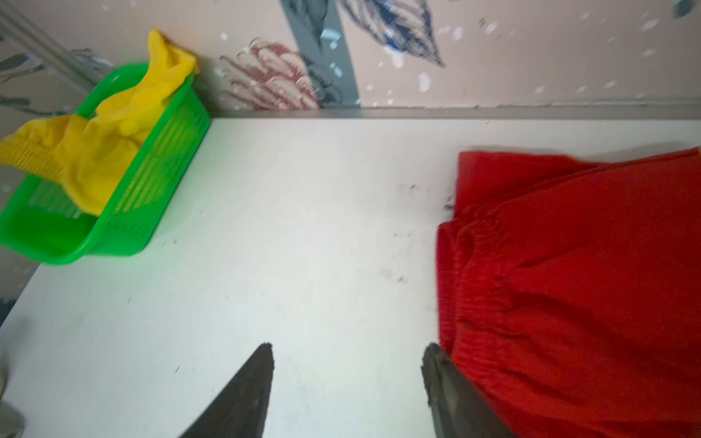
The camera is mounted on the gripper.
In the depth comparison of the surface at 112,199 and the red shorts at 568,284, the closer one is the red shorts at 568,284.
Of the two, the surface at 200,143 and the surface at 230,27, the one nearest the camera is the surface at 230,27.
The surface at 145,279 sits 41.6 centimeters from the camera.
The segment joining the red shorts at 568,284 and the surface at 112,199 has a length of 58.4 centimeters.
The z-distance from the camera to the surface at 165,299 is 39.1 centimeters.
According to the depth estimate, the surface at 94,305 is 42.4 centimeters from the camera.
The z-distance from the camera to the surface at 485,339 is 22.7 centimeters.
